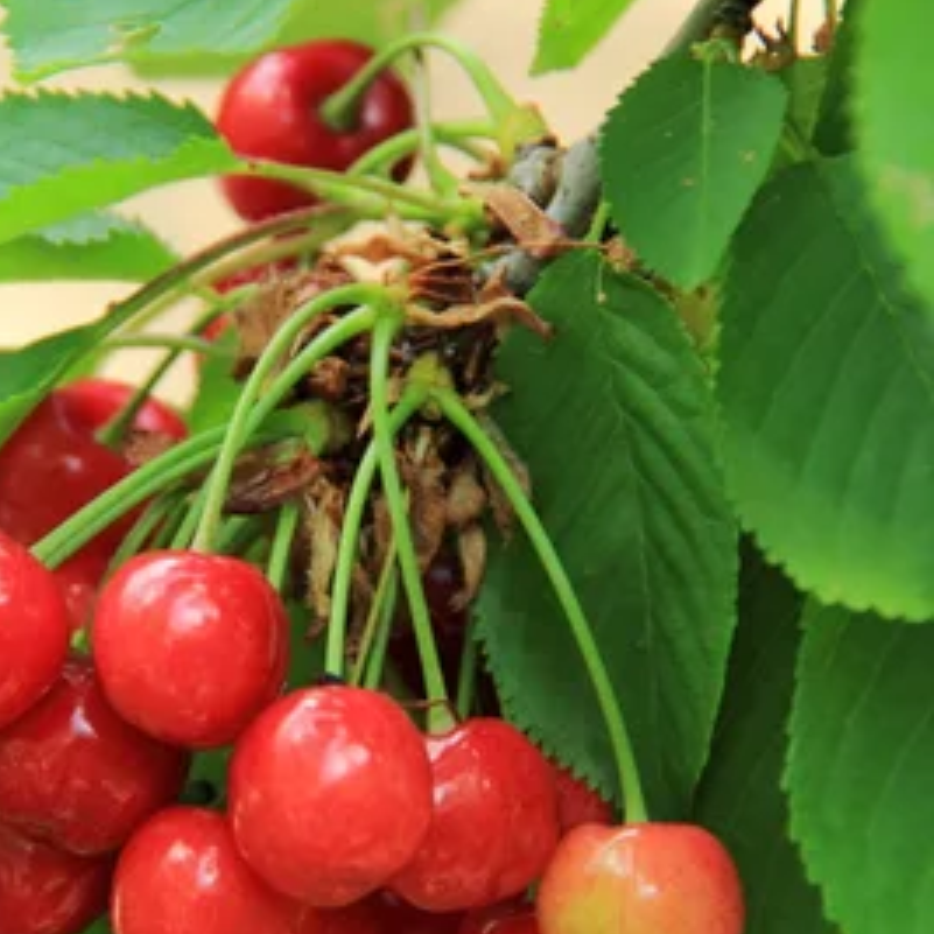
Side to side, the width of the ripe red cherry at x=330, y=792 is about 2.2 centimetres.
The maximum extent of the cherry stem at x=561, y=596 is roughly 4.9 centimetres.
